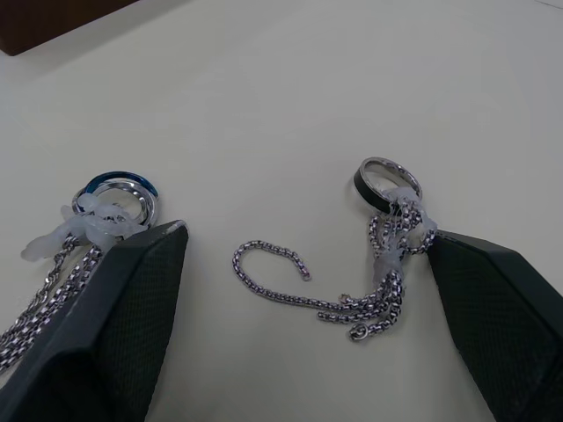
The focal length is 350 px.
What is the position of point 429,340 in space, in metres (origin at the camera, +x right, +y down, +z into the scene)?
(0.038, 0.034, 0.087)

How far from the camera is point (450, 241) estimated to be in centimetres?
8.8

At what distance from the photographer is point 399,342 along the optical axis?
0.283 ft

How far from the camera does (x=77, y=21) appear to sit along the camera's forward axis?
157 millimetres

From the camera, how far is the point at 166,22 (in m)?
0.166

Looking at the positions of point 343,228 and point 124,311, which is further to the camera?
point 343,228

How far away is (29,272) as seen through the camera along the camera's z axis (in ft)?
0.308

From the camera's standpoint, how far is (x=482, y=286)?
0.073 meters

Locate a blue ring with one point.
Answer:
(113, 196)

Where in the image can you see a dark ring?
(387, 181)

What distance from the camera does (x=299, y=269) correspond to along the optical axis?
96mm

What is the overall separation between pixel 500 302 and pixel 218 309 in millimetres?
64

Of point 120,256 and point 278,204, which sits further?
point 278,204

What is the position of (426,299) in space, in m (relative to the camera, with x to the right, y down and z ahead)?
(0.039, 0.025, 0.093)

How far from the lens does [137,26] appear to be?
0.162 metres

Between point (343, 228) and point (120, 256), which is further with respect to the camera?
point (343, 228)

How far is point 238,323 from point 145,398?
26mm
